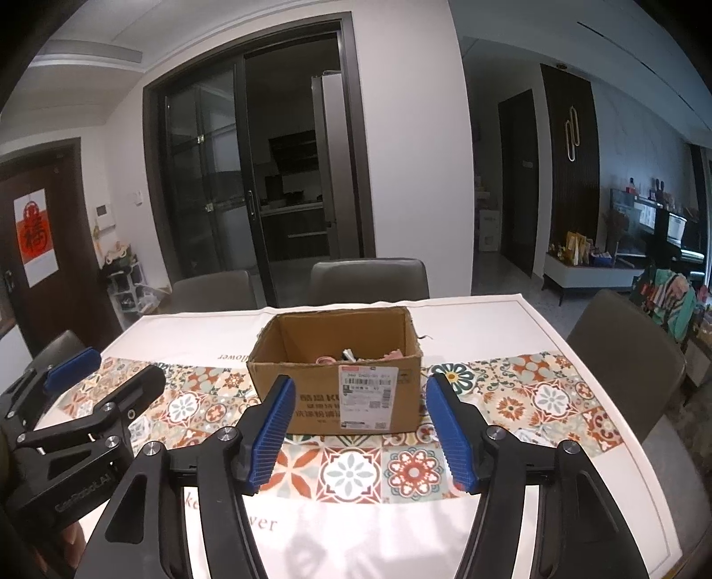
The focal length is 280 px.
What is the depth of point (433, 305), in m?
0.762
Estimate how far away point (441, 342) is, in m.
0.600
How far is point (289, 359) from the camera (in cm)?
50.6
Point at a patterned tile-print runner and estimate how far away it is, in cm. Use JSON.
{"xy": [537, 397], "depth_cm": 40.6}
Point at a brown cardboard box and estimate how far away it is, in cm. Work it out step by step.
Pixel: (293, 340)
Edge pixels: (333, 310), (337, 434)
Apparent size = √((337 − 333)² + (434 − 310)²) = 124 px
Real size ≈ 20.3 cm
Depth = focal length × real size ÷ apparent size = 280 × 20.3 ÷ 124 = 45.8 cm
